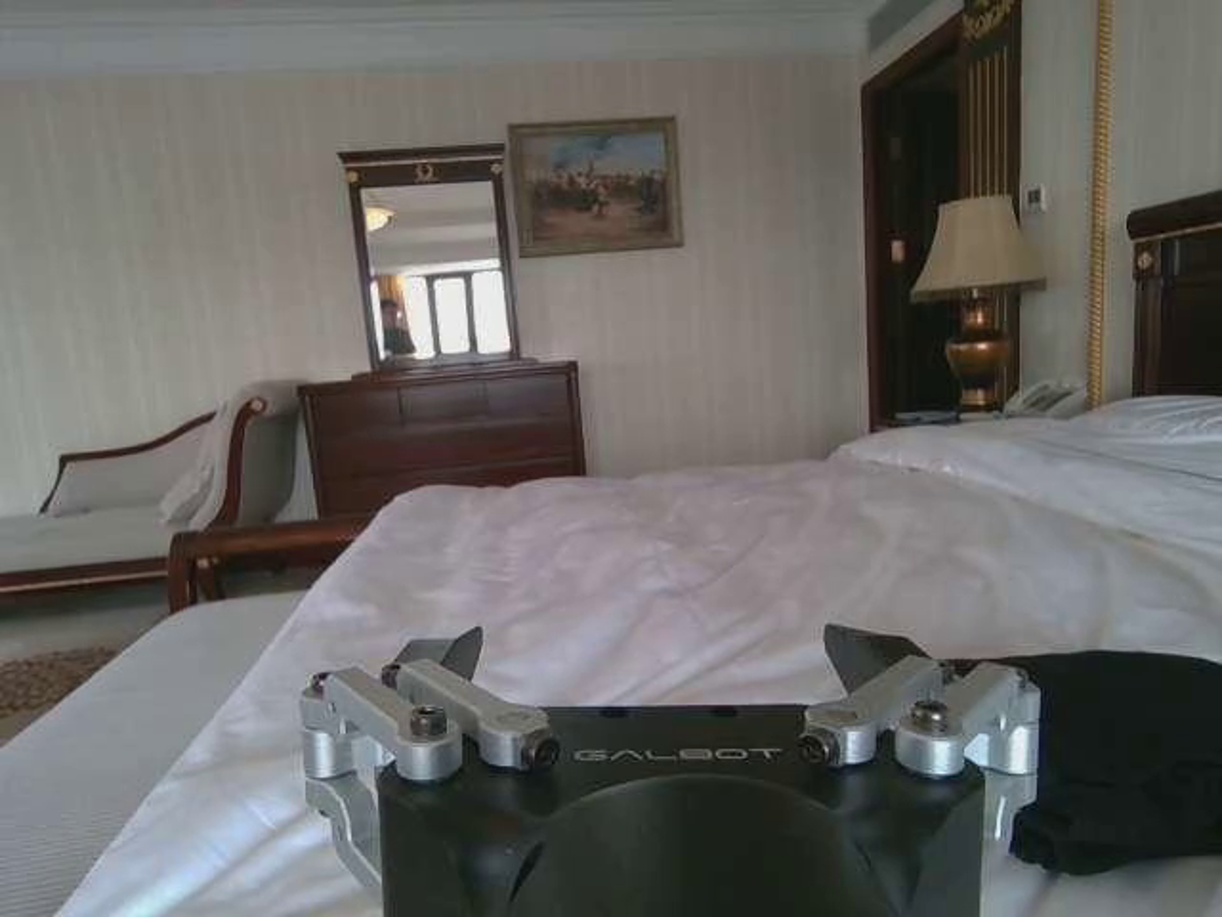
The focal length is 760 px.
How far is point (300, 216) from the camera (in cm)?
344.3
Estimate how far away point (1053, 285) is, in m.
2.567
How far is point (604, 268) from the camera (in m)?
3.690
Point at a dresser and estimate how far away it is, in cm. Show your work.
Pixel: (388, 434)
Edges: (311, 452), (578, 410)
Size in the image = √((578 − 311)² + (452 − 410)²) = 270 px
Physical size ≈ 113.8 cm
Depth = focal length × physical size / size in the image = 760 × 113.8 / 270 = 320.3 cm
